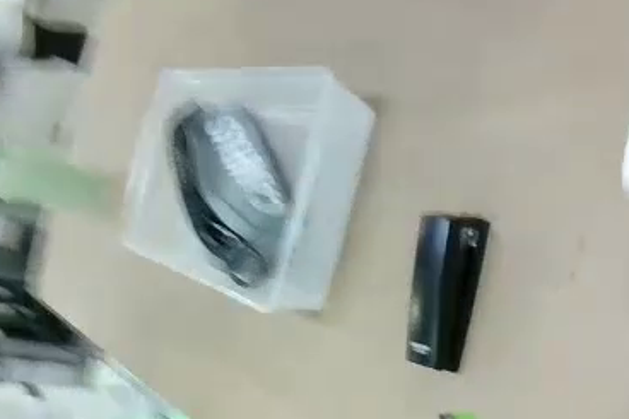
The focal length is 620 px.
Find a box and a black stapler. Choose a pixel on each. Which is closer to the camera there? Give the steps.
Box: pixel (284, 94), depth ≈ 58.9 cm
Black stapler: pixel (452, 243), depth ≈ 42.7 cm
Compare the depths: 42.7 < 58.9
Closer to the camera: black stapler
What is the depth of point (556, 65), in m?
0.424
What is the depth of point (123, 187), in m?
0.924
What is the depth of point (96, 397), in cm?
103.5
